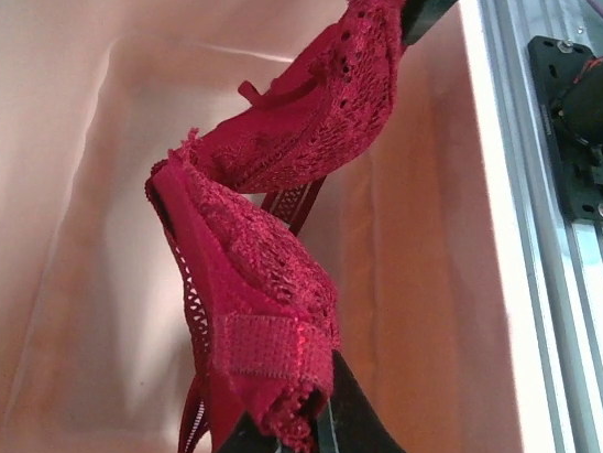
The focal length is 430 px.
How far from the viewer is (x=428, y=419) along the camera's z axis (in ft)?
0.606

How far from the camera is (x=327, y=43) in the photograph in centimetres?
14.0

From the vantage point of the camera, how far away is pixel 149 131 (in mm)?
308

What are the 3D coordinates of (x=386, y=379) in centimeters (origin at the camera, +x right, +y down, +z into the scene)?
(4.5, 8.1, 22.8)

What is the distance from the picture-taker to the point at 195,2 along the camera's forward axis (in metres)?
0.269

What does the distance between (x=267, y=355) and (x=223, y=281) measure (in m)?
0.024

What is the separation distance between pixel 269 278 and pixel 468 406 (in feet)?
0.372

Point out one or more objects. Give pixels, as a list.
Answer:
- lace (267, 274)

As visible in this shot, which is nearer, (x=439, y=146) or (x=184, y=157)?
(x=184, y=157)

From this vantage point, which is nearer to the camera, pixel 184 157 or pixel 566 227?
pixel 184 157

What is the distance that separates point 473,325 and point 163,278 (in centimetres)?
18.8

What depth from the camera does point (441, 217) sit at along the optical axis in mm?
195

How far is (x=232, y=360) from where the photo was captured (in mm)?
73

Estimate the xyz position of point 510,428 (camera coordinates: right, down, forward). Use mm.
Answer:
(68, 65, 139)

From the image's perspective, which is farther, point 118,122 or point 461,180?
point 118,122

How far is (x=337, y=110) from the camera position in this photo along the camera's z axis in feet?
0.444

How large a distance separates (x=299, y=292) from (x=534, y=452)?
4.07 inches

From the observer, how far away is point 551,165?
14.78 inches
